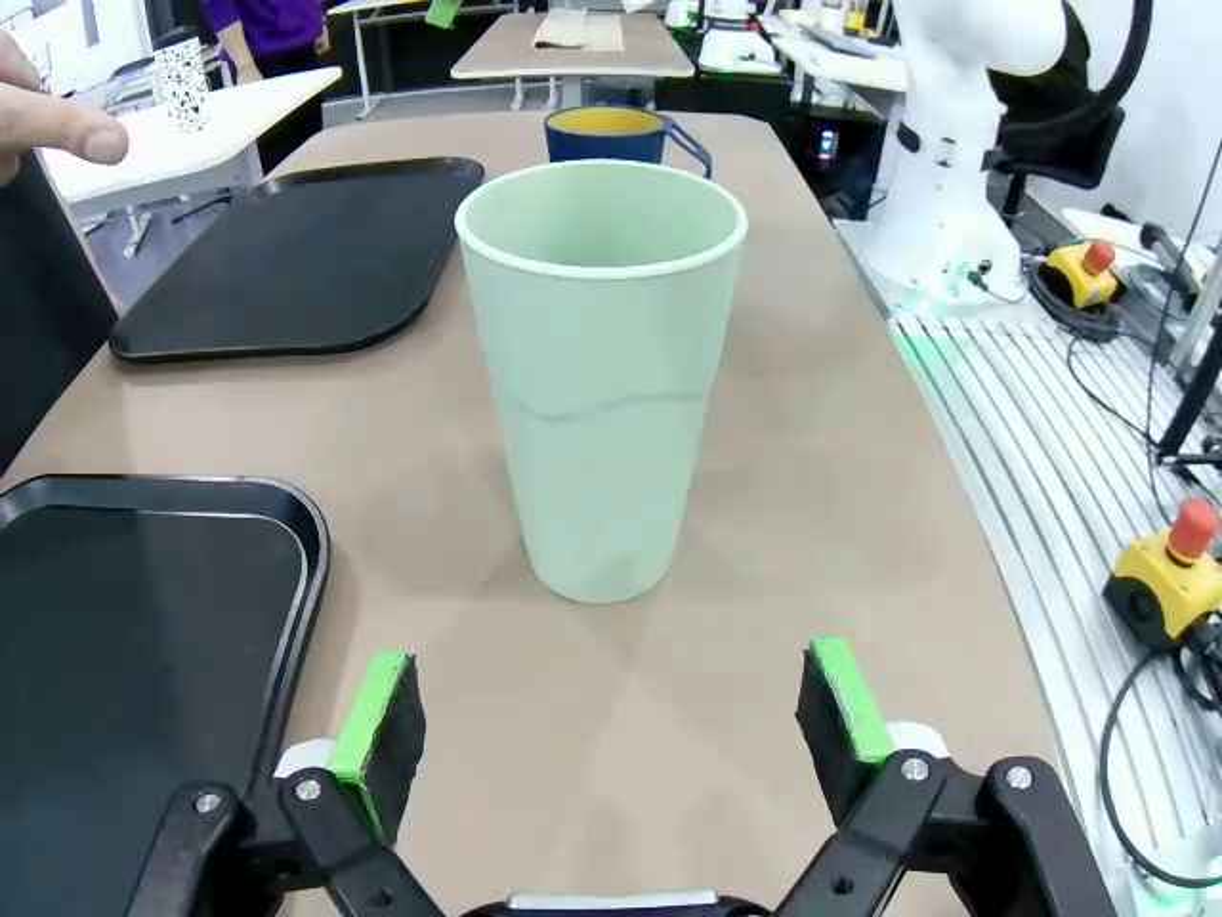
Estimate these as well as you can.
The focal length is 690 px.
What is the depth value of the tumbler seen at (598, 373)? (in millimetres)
It's about 196 millimetres away.

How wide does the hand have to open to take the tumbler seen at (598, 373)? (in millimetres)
I'd put it at 75 millimetres.

